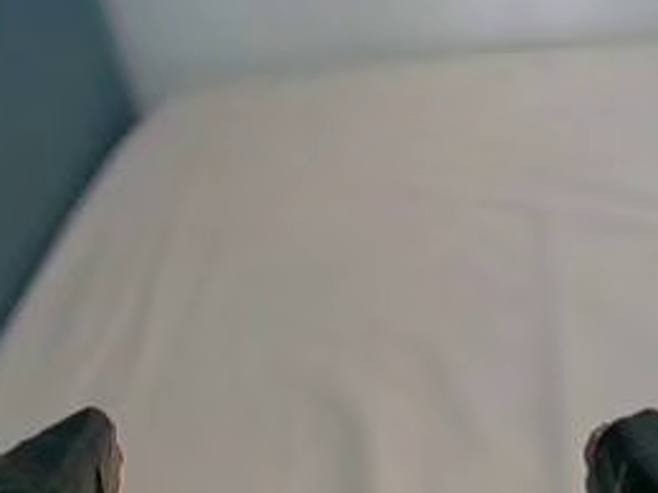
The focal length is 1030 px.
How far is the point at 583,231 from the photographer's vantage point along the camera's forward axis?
642mm

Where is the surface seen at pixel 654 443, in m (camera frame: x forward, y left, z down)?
(0.097, -0.030, 0.019)

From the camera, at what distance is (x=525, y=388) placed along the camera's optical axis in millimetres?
536

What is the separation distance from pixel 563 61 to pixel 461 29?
0.281 ft

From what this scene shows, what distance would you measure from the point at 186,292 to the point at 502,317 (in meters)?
0.20

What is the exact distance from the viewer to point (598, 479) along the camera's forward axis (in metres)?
0.10

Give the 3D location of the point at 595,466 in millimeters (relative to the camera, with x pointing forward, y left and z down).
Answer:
(107, -27, 23)

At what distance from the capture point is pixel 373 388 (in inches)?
21.91

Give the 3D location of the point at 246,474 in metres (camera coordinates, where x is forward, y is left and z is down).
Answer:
(0.523, 0.043, 0.118)

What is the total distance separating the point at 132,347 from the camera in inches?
24.55

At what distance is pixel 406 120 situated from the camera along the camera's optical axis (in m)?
0.81

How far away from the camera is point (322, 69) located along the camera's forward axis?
88.3 centimetres

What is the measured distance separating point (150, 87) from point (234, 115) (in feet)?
0.34

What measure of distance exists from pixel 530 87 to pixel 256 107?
216 millimetres

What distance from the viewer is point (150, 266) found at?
697 millimetres

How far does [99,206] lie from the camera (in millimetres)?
775
